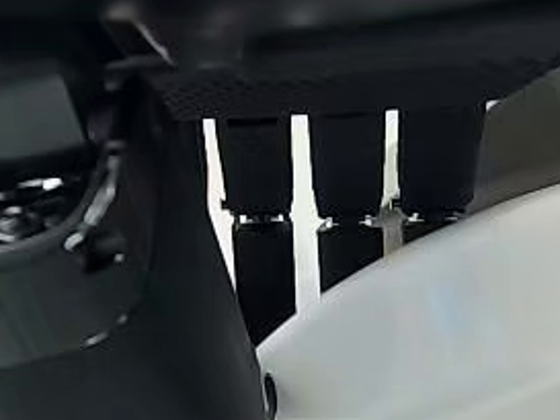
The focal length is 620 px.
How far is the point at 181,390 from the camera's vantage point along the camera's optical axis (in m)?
0.061

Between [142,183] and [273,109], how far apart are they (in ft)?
0.095

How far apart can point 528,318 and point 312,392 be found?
3.8 cm

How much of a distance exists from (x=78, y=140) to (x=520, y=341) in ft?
0.246

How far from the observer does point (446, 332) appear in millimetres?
100

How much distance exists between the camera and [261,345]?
4.37 inches

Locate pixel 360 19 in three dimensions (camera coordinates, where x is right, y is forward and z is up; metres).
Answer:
(0.007, 0.055, 0.016)

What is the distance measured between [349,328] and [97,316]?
5.8cm

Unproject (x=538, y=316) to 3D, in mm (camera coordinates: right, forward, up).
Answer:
(41, 98, -17)

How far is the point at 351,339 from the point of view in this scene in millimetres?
105

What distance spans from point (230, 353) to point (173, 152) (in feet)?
0.075

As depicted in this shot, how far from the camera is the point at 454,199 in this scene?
0.114 m

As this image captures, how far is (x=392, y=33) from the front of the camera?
57 mm

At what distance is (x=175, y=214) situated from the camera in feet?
0.201

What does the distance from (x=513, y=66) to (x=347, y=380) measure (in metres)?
0.057

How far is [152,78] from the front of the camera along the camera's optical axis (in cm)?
6.4

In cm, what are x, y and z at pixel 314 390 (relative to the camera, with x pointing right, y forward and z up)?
(0.6, 10.9, -3.3)

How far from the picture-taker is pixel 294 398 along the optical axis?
4.33 inches
